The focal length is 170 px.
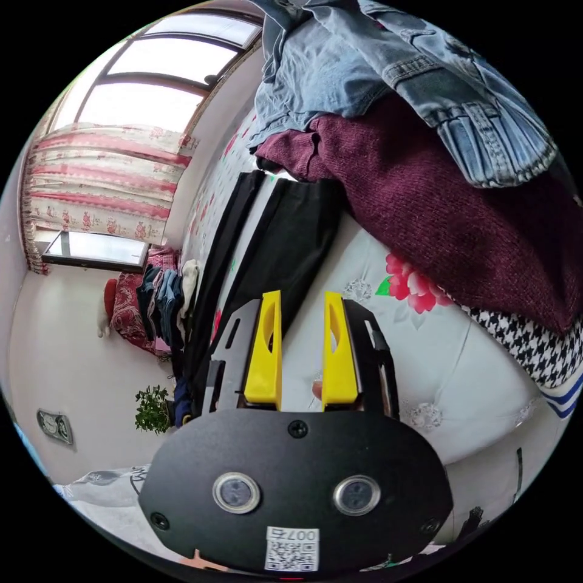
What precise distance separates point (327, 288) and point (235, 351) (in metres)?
0.16

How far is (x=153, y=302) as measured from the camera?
2.241ft

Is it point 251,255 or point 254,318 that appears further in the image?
point 251,255

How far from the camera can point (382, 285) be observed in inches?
6.32

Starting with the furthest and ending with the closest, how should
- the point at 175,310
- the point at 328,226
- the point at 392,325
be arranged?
the point at 175,310 > the point at 328,226 > the point at 392,325

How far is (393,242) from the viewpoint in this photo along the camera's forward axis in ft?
0.43

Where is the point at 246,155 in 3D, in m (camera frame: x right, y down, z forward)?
(-0.192, -0.591, 0.556)

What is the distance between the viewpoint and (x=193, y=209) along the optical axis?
1450 mm

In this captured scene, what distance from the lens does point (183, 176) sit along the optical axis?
3.866 feet

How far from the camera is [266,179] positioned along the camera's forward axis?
380mm

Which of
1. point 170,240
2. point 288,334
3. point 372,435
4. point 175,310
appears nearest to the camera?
point 372,435

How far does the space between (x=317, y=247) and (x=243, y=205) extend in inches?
12.80

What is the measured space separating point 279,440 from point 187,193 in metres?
1.98

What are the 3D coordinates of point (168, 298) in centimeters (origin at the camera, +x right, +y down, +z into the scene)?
(-62.5, 0.8, 73.1)

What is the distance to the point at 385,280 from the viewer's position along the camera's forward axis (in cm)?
15.8

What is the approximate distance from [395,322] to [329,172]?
205 mm

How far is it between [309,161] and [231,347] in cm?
28.4

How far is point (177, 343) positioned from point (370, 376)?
1.10 metres

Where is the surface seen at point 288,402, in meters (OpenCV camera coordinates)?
(-0.006, 0.165, 0.236)

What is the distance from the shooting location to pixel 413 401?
0.382 ft

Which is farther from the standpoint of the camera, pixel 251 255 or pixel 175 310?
pixel 175 310

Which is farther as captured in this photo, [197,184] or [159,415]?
[197,184]

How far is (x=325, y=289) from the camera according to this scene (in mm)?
214
